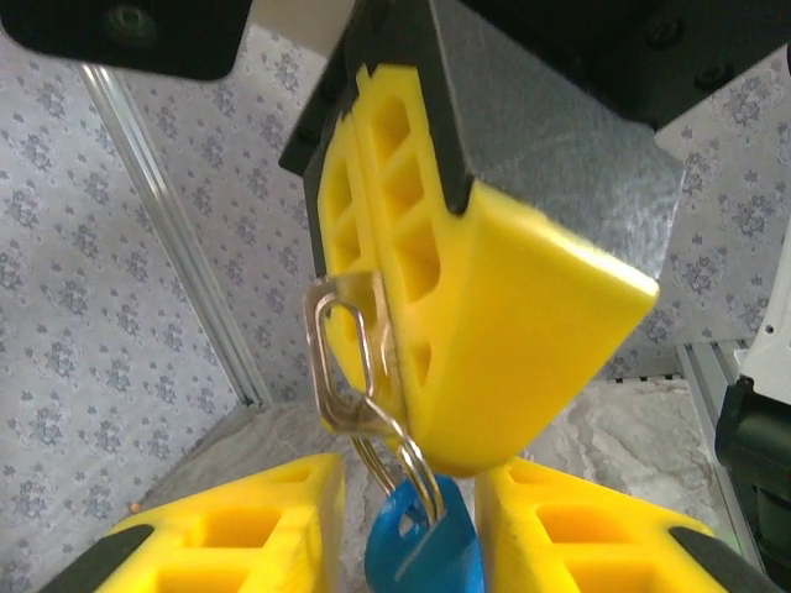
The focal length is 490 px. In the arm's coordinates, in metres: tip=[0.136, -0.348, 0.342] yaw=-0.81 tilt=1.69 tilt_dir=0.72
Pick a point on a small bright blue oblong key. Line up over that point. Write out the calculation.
Small bright blue oblong key: at (435, 559)
Spot straight below the gripper: (408, 479)
Gap right in the picture ≈ 0.002 m
Gap up in the picture ≈ -0.011 m
Picture right, in the arm's axes = (cos(yaw), sin(yaw)) = (cos(-0.81), sin(-0.81)) = (0.689, -0.724)
Picture up, in the arm's axes = (-sin(yaw), cos(yaw)) = (0.724, 0.689)
Move = gap right × picture right + gap up × picture up = 0.002 × (0.689, -0.724) + (-0.011) × (0.724, 0.689) = (-0.007, -0.009) m
Goal = tip + move = (0.136, -0.348) + (-0.007, -0.009) = (0.129, -0.357) m
Distance to move = √((-0.007)² + (-0.009)²) = 0.011 m
Lined up to begin with (within 0.02 m)? 0.011 < 0.02, so yes
